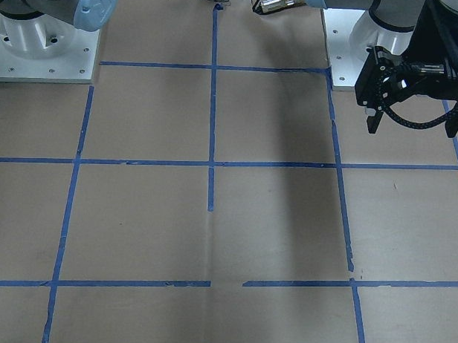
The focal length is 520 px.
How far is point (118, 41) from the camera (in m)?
1.114
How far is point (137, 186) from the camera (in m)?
0.939
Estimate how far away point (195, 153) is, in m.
0.984
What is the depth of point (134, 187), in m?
0.938
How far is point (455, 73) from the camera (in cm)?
42.3
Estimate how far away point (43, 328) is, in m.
0.801
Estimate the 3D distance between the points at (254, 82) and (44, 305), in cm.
59.2
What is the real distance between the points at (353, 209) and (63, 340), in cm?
53.3
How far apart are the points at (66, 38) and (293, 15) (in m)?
0.494
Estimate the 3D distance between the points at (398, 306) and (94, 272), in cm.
50.1
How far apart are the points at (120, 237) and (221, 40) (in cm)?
50.7
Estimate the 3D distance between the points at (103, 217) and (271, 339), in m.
0.358
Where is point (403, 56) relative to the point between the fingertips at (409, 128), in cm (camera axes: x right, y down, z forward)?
-3.1, -5.8, -8.3
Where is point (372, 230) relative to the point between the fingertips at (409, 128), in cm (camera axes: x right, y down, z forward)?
3.0, 13.3, 31.2
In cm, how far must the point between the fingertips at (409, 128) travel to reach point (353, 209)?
35.1
